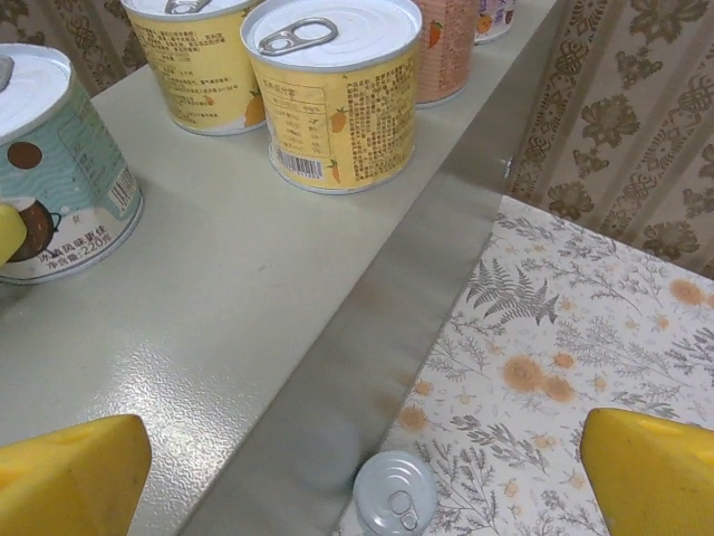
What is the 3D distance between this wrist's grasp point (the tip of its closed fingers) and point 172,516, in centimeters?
7.5

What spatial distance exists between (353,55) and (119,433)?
145mm

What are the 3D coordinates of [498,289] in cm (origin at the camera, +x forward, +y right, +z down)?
(58.7, 18.6, 3.0)

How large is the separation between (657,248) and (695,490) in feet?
2.21

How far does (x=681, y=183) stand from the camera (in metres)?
0.54

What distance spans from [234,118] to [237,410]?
15.4 cm

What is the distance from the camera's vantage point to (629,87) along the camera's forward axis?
50.5cm

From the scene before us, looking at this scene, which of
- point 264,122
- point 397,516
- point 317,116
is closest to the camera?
point 317,116

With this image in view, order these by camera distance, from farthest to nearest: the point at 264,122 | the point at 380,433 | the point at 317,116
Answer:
the point at 380,433
the point at 264,122
the point at 317,116

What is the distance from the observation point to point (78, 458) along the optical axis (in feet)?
0.23

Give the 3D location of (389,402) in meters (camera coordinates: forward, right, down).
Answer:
(0.394, 0.027, 0.122)

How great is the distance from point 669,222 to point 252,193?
0.60 meters

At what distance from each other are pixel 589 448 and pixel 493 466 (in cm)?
41.2

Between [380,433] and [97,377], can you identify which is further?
[380,433]

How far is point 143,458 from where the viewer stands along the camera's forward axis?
9.1 centimetres

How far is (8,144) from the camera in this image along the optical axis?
0.14m

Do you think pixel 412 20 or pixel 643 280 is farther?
pixel 643 280

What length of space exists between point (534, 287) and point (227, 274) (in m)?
0.50

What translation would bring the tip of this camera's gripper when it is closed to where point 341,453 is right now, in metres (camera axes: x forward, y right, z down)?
(0.199, -0.014, 0.090)

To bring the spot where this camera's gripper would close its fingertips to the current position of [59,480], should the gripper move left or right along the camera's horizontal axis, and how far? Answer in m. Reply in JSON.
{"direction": "left", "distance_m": 0.048}

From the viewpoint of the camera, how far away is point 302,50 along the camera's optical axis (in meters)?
0.17

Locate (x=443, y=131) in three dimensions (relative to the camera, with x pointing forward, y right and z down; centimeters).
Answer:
(23.1, 4.4, -7.2)

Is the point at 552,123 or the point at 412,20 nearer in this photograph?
the point at 412,20

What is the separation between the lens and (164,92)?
0.748ft

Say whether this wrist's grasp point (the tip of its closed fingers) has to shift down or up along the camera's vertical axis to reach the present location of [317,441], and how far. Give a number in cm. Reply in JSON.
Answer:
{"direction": "down", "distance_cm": 5.2}

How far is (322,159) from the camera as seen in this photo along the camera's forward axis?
189 millimetres

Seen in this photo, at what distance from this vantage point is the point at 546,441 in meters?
0.47
